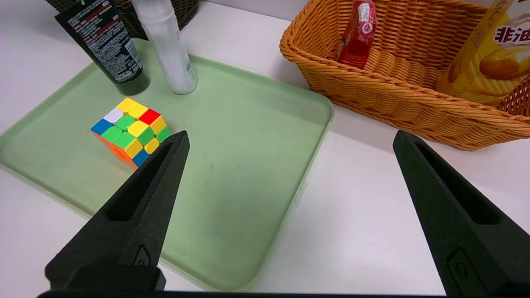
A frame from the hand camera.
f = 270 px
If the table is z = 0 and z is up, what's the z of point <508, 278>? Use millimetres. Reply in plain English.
It's 208 mm up.
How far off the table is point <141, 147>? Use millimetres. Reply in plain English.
Its height is 46 mm.
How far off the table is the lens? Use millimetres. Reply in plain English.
The camera is at 277 mm.
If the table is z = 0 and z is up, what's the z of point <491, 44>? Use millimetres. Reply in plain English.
Its height is 126 mm.
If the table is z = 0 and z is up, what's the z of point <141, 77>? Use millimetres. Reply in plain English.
Its height is 27 mm.
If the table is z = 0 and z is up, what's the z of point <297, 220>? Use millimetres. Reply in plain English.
Its height is 0 mm.
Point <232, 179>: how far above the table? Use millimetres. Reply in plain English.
It's 0 mm up.
